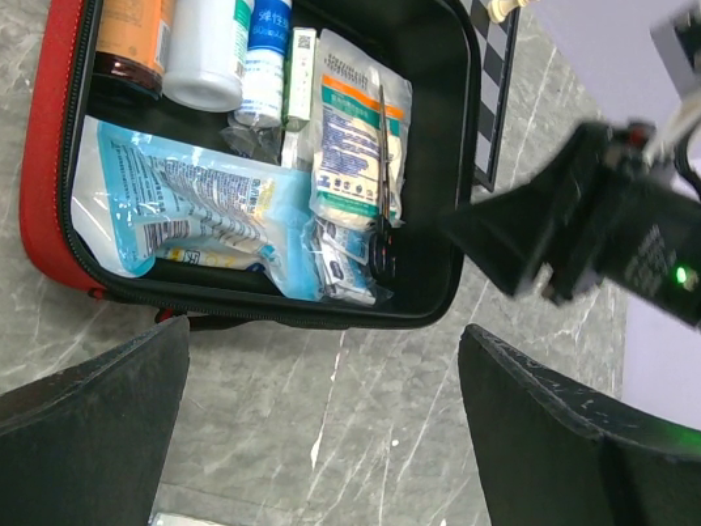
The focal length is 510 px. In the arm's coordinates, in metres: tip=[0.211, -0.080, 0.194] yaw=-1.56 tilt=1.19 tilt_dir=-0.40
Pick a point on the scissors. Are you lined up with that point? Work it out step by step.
Scissors: at (381, 253)
Spot straight below the gripper: (99, 332)
Gap right in the image ≈ 0.175 m
Gap up in the image ≈ 0.060 m
Image right, in the arm's axes = (cos(yaw), sin(yaw)) = (cos(-1.56), sin(-1.56)) = (0.011, -1.000)
Image up, in the arm's axes = (-sin(yaw), cos(yaw)) = (1.000, 0.011)
Move = gap right × image right + gap up × image up = 0.175 × (0.011, -1.000) + 0.060 × (1.000, 0.011) = (0.062, -0.174) m
Target = tip + move = (0.211, -0.080) + (0.062, -0.174) = (0.273, -0.254) m
Length of the move = √(0.062² + (-0.174)²) = 0.185 m
Lined up (within 0.02 m)? 0.185 ≥ 0.02, so no
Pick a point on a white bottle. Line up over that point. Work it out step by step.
White bottle: at (209, 34)
Spot straight below the gripper: (99, 332)
Gap right in the image ≈ 0.024 m
Gap up in the image ≈ 0.159 m
Image right, in the arm's axes = (cos(yaw), sin(yaw)) = (cos(-1.56), sin(-1.56)) = (0.011, -1.000)
Image up, in the arm's axes = (-sin(yaw), cos(yaw)) = (1.000, 0.011)
Move = gap right × image right + gap up × image up = 0.024 × (0.011, -1.000) + 0.159 × (1.000, 0.011) = (0.159, -0.022) m
Target = tip + move = (0.211, -0.080) + (0.159, -0.022) = (0.370, -0.102) m
Length of the move = √(0.159² + (-0.022)²) = 0.161 m
Lined up before moving (within 0.02 m)? 0.161 ≥ 0.02, so no
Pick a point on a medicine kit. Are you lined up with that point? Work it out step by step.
Medicine kit: at (145, 211)
Spot straight below the gripper: (99, 332)
Gap right in the image ≈ 0.005 m
Gap up in the image ≈ 0.061 m
Image right, in the arm's axes = (cos(yaw), sin(yaw)) = (cos(-1.56), sin(-1.56)) = (0.011, -1.000)
Image up, in the arm's axes = (-sin(yaw), cos(yaw)) = (1.000, 0.011)
Move = gap right × image right + gap up × image up = 0.005 × (0.011, -1.000) + 0.061 × (1.000, 0.011) = (0.061, -0.004) m
Target = tip + move = (0.211, -0.080) + (0.061, -0.004) = (0.272, -0.084) m
Length of the move = √(0.061² + (-0.004)²) = 0.061 m
Lined up (within 0.02 m)? 0.061 ≥ 0.02, so no
